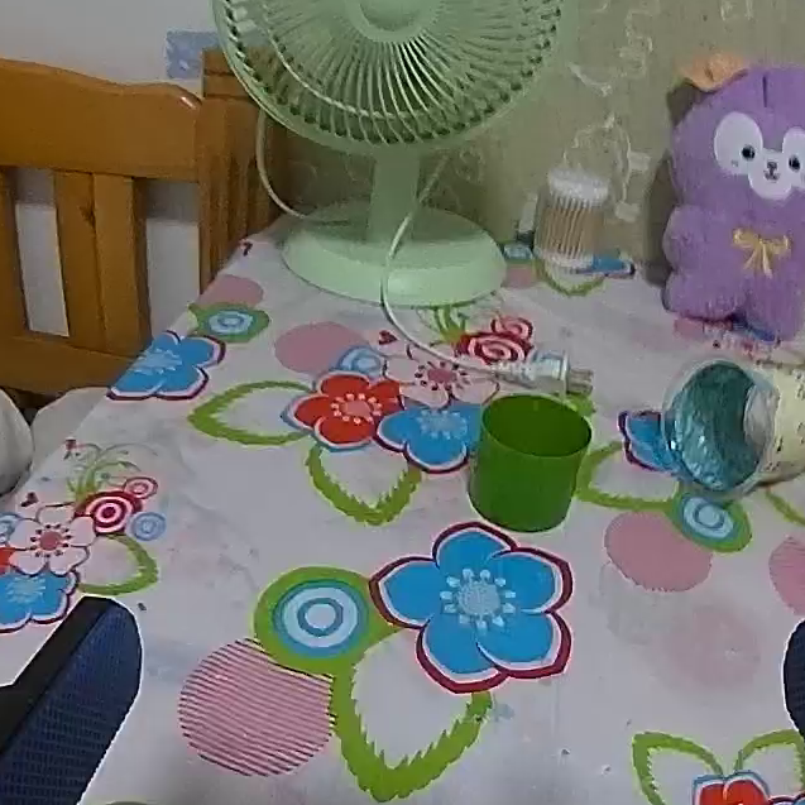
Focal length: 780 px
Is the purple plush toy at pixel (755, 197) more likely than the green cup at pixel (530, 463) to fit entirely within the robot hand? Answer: No.
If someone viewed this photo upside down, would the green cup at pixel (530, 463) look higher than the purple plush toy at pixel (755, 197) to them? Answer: Yes.
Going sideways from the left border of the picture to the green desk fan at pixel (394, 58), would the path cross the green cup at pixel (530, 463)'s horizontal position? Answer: No.
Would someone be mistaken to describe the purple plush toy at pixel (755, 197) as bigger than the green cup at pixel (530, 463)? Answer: No.
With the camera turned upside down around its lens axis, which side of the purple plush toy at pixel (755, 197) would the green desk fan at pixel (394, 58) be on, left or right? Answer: Right.
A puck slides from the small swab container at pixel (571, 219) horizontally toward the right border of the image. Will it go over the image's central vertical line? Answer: No.
